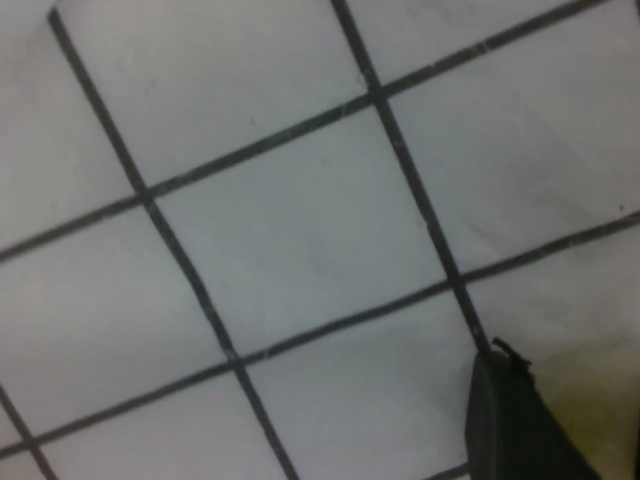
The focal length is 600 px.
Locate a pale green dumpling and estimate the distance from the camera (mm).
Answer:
[595,394], 115 mm

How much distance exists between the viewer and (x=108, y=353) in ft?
0.407

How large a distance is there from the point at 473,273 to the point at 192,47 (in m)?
0.068

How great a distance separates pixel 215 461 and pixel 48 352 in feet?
0.135

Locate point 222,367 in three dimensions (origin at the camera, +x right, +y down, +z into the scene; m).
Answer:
(-0.020, 0.026, 0.123)

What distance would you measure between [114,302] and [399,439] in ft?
0.212

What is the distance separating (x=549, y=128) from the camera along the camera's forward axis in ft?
0.361

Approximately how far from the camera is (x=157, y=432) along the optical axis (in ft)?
0.417

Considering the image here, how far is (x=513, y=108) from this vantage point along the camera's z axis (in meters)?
0.110

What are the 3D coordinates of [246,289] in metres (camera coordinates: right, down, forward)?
(-0.015, 0.010, 0.120)

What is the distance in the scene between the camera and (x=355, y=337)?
0.120 metres

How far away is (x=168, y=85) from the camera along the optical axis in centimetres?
11.3

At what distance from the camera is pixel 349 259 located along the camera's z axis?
11.7cm

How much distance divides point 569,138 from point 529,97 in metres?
0.011

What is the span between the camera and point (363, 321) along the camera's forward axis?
0.392 feet
